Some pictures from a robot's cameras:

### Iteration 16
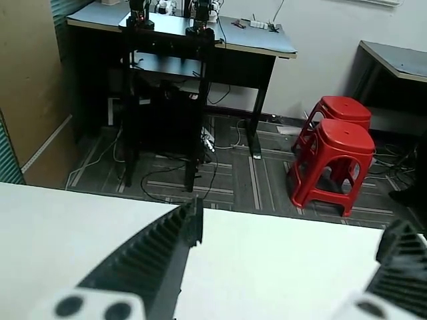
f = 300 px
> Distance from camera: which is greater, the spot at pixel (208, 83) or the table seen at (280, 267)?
The spot at pixel (208, 83).
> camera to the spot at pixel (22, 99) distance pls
About 4.0 ft.
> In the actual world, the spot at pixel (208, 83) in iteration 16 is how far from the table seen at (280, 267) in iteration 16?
It comes to 3.3 ft.

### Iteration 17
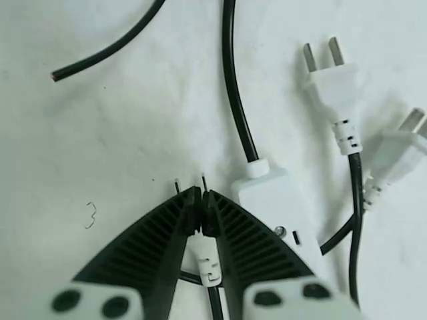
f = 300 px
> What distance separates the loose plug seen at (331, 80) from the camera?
It's roughly 0.5 ft from the lens.
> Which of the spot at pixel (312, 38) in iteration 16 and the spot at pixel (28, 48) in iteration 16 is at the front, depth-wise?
The spot at pixel (28, 48) in iteration 16 is closest.
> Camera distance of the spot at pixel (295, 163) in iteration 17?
0.5 ft, roughly.
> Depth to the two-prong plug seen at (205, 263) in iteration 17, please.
The camera is 0.5 ft from the two-prong plug seen at (205, 263) in iteration 17.
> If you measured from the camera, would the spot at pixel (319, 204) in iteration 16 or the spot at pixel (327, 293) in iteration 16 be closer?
That would be the spot at pixel (327, 293) in iteration 16.
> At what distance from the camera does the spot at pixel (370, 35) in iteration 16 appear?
Estimated at 6.8 ft.
